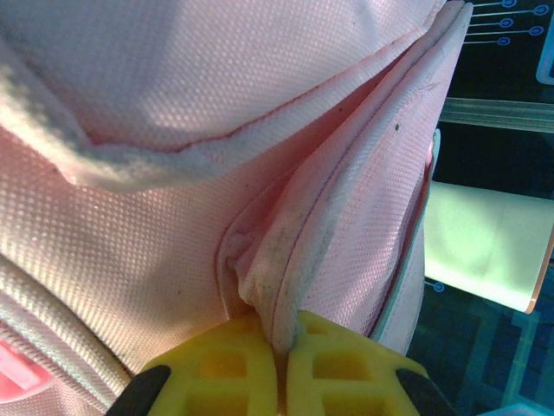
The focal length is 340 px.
For point (315, 209) versus point (510, 236), closer to the camera is point (315, 209).
Measured in 3D, the distance from point (315, 209) to point (473, 370) is 643 mm.
Of point (192, 237) and point (470, 91), the camera is farther from point (470, 91).
